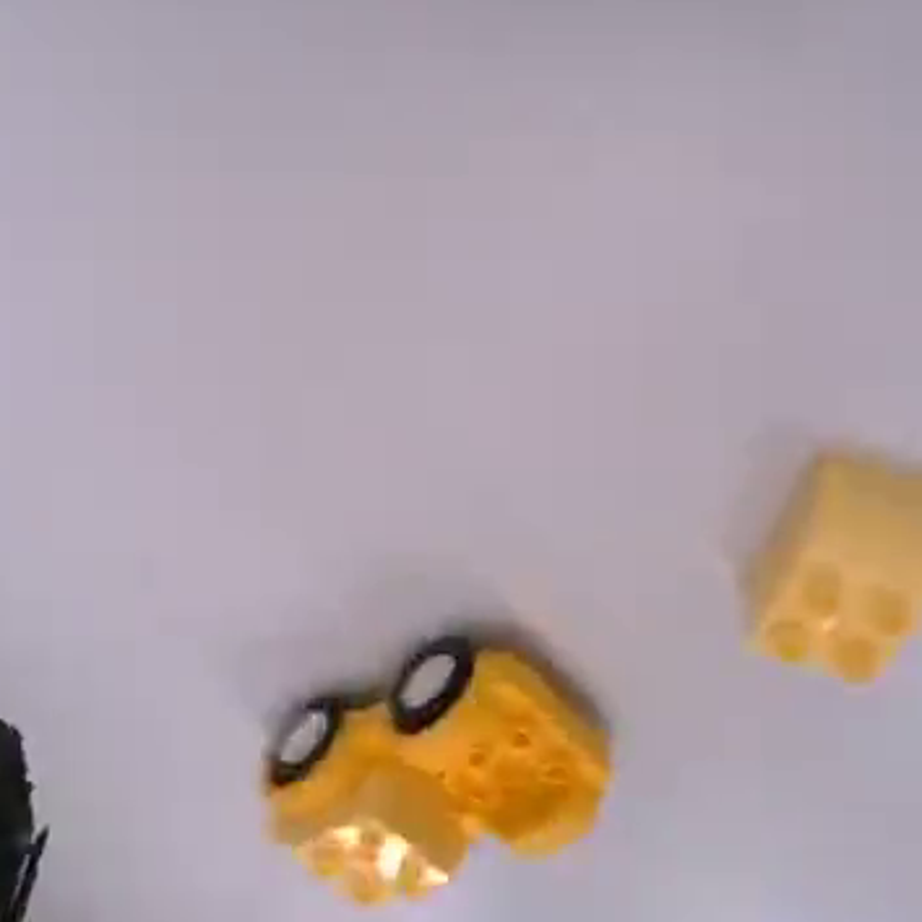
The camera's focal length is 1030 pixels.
Suppose the yellow car and the paler yellow block near (x=860, y=553) swapped positions. From the camera's view, which side of the yellow car would the paler yellow block near (x=860, y=553) sit on, left or right? Answer in JSON.

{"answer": "left"}

To swap the places of the yellow car and the paler yellow block near (x=860, y=553), which way in the image must the yellow car move, left or right? Answer in JSON.

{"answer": "right"}

If your eyes travel down the frame, which of the paler yellow block near (x=860, y=553) or the yellow car is the final one they meet? Answer in JSON.

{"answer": "the yellow car"}

